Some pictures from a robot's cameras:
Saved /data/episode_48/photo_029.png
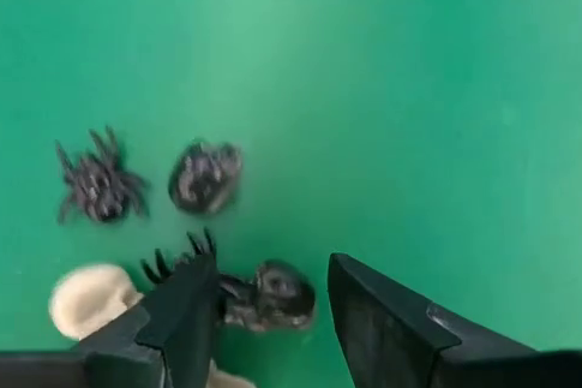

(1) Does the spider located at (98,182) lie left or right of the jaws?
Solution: left
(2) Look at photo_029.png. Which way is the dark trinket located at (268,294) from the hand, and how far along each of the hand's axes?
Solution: 0.1 in left / 0.1 in down / 0.3 in back
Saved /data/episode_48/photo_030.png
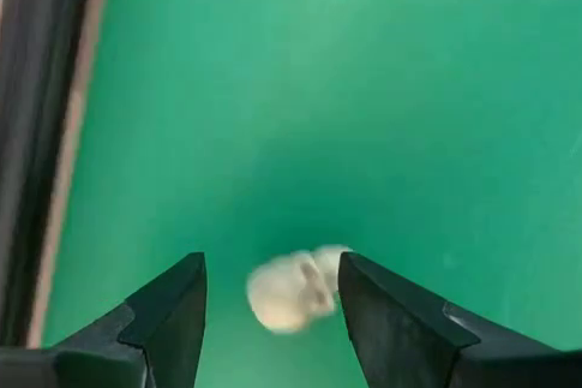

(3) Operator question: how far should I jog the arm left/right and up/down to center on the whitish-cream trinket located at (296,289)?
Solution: 0.3 in right / 0.2 in down
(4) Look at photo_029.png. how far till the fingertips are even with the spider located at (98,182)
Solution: 0.3 in
